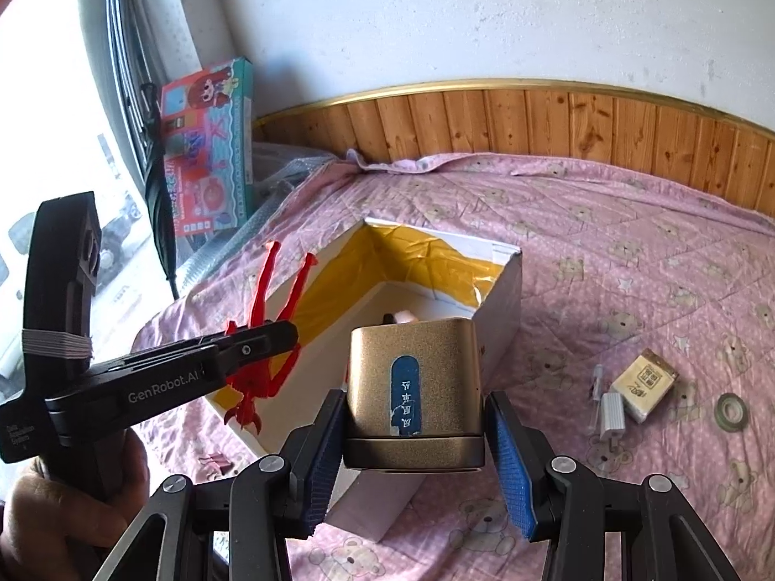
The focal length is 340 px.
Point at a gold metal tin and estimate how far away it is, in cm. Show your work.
Position in the image: (412, 380)
Edge pixels: (348, 399), (480, 392)
Size in pixels = sqrt((480 - 348)^2 + (399 - 392)^2) = 132 px
Physical size: about 4.4 cm
Depth = focal length * physical size / size in pixels = 340 * 4.4 / 132 = 11.3 cm
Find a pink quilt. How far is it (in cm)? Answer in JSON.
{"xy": [666, 252], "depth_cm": 45.4}
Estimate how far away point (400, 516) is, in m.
0.282
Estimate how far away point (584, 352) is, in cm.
37.1
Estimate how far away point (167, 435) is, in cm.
38.0
